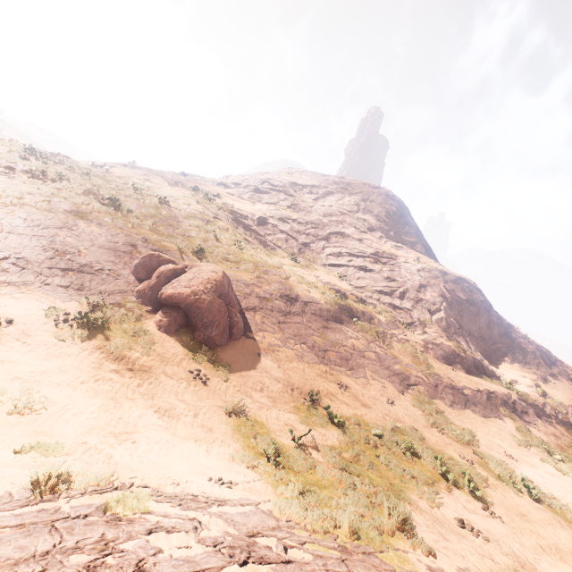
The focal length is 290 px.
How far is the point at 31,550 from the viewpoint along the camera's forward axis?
2914 mm

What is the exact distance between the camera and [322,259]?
93.5ft

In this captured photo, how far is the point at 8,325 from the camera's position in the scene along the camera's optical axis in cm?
864

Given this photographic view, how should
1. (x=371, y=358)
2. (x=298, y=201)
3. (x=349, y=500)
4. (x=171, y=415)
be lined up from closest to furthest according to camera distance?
(x=349, y=500) → (x=171, y=415) → (x=371, y=358) → (x=298, y=201)

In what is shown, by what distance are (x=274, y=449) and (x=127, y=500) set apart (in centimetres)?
448

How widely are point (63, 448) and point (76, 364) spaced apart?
364 cm

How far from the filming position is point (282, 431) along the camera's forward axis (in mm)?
8867

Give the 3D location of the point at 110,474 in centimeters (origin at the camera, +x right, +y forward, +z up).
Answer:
(-304, 495, -325)

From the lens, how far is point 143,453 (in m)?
6.01

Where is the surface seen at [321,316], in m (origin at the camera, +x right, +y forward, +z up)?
(2.15, 17.44, -1.88)

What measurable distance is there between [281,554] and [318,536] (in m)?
1.28

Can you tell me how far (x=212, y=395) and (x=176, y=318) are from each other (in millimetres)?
3912

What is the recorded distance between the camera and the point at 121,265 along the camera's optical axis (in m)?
13.0

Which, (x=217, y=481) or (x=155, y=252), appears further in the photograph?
(x=155, y=252)

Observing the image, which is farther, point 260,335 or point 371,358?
point 371,358

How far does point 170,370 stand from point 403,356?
1460 centimetres

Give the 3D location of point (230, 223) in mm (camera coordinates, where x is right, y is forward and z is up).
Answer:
(-4813, 24641, 5352)

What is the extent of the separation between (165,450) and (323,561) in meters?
4.10

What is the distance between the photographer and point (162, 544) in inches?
128

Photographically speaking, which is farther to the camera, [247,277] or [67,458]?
[247,277]

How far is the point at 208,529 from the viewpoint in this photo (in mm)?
3787

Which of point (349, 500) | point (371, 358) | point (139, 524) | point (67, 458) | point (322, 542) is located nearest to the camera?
point (139, 524)

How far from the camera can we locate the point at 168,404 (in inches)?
320
